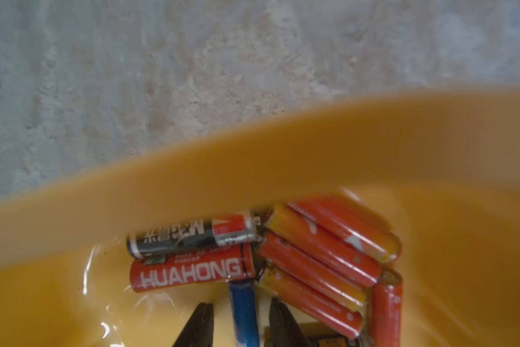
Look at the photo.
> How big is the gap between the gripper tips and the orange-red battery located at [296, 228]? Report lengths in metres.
0.046
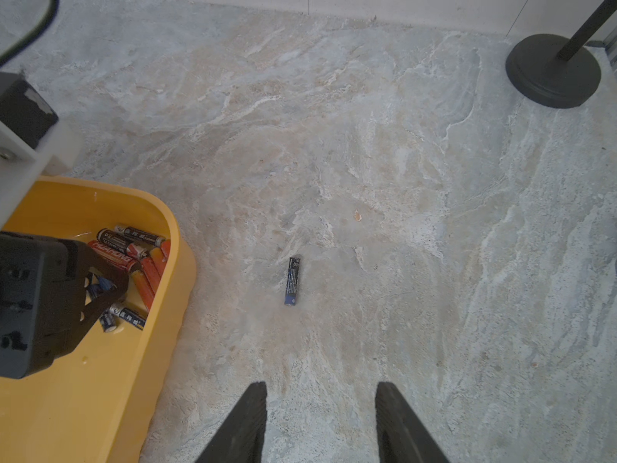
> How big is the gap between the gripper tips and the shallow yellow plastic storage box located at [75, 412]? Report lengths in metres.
0.241
